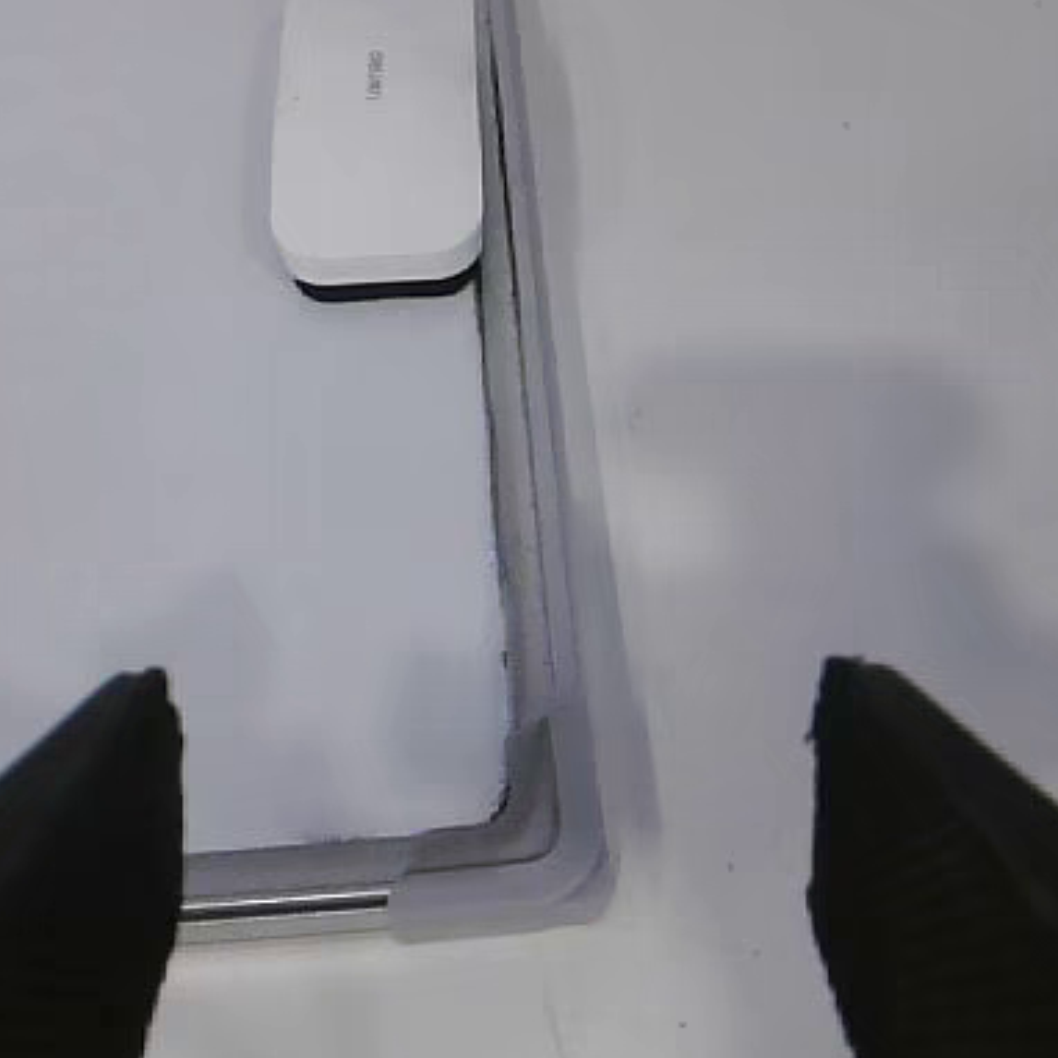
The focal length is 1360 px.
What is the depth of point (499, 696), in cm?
32.4
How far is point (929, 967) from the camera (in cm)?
9.4
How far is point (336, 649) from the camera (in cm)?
33.4
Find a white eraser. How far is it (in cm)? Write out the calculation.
Location: (378, 200)
Edge pixels: (275, 135), (477, 135)
Span in pixels = 477 − 275 = 202 px
Real span ≈ 6.0 cm
Depth = focal length × real span ÷ span in pixels = 1360 × 6.0 ÷ 202 = 40.4 cm
